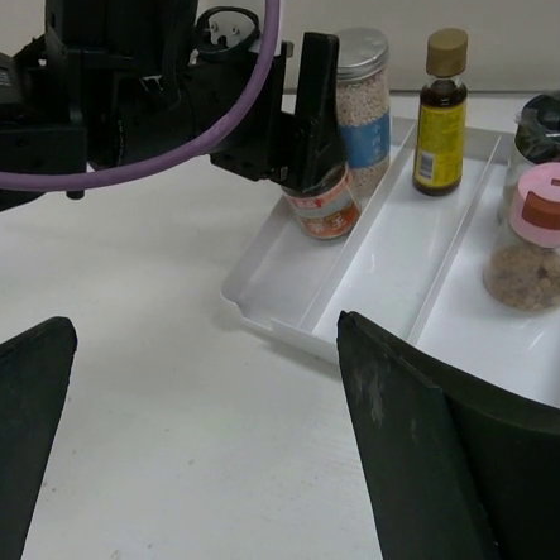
To pick up the amber yellow-labelled bottle, how wide is it across?
(A) 0.036 metres
(B) 0.013 metres
(C) 0.018 metres
(D) 0.025 metres
(A)
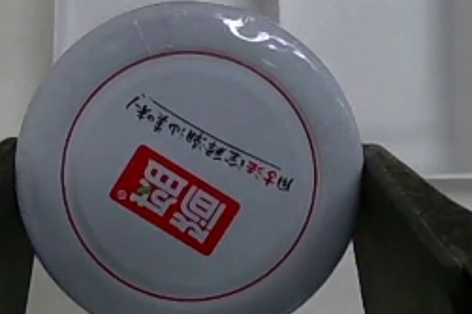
To pick up the red logo located at <168, 196>, how wide is it across?
0.011 metres
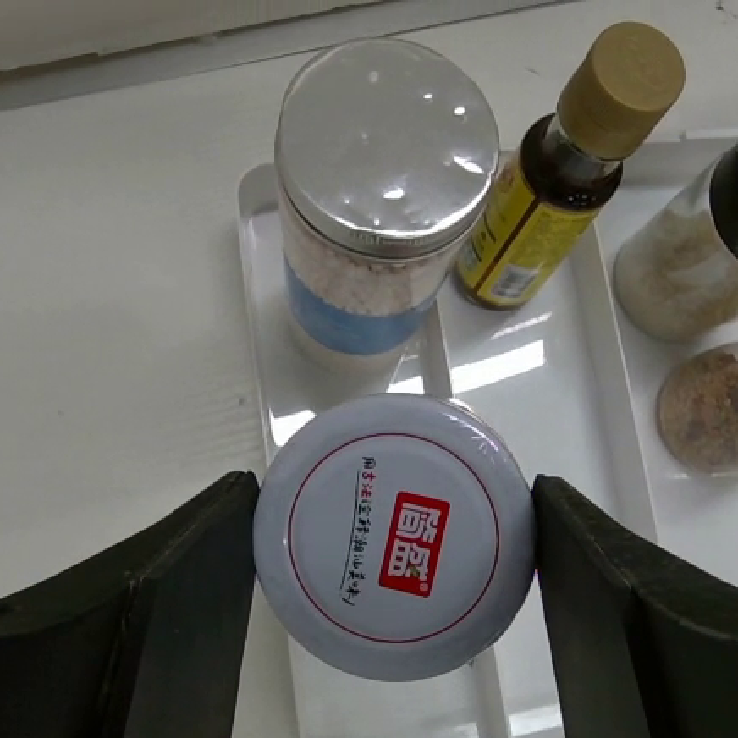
To pick up the slim yellow-labelled bottle, how wide is it across?
(A) 0.015 metres
(B) 0.023 metres
(C) 0.036 metres
(C)
